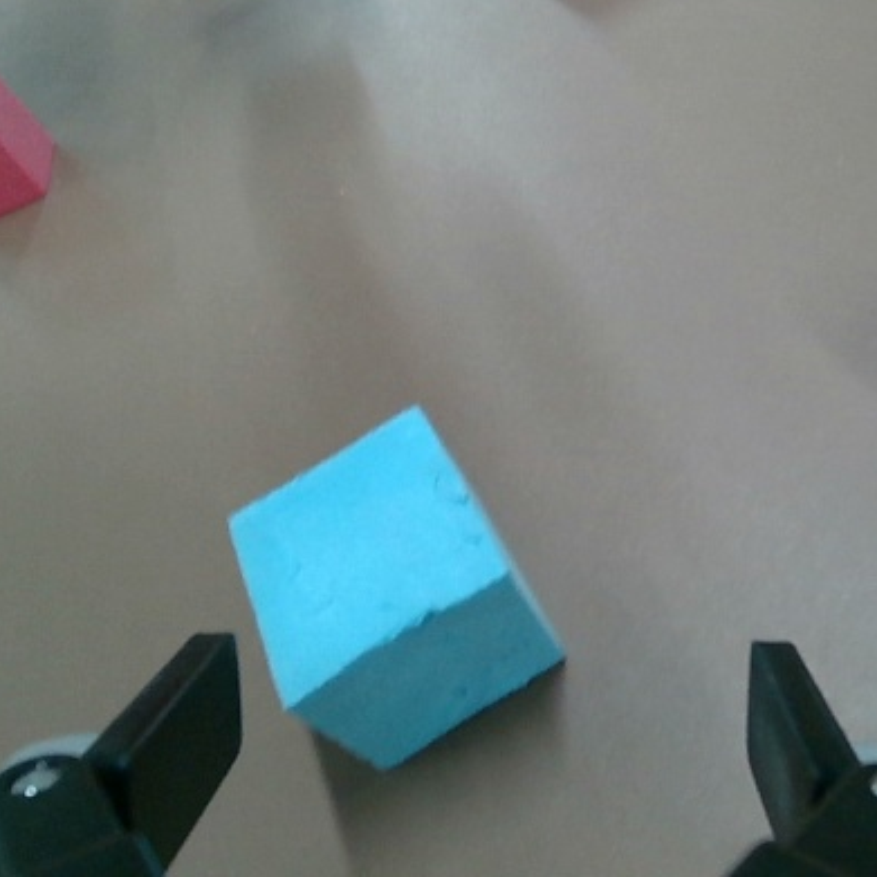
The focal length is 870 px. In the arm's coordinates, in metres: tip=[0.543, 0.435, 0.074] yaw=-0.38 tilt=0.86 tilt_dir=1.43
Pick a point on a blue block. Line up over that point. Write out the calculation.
Blue block: at (398, 613)
Spot straight below the gripper: (603, 774)
Offset right in the image ≈ -0.036 m
Offset up in the image ≈ 0.025 m
Image right, in the arm's axes = (cos(yaw), sin(yaw)) = (cos(-0.38), sin(-0.38)) = (0.929, -0.371)
Image up, in the arm's axes = (-sin(yaw), cos(yaw)) = (0.371, 0.929)
Move = offset right × image right + offset up × image up = -0.036 × (0.929, -0.371) + 0.025 × (0.371, 0.929) = (-0.024, 0.037) m
Target = tip + move = (0.543, 0.435) + (-0.024, 0.037) = (0.519, 0.472) m
Length of the move = √((-0.024)² + 0.037²) = 0.044 m
Lined up to begin with (within 0.02 m)? 0.044 ≥ 0.02, so no
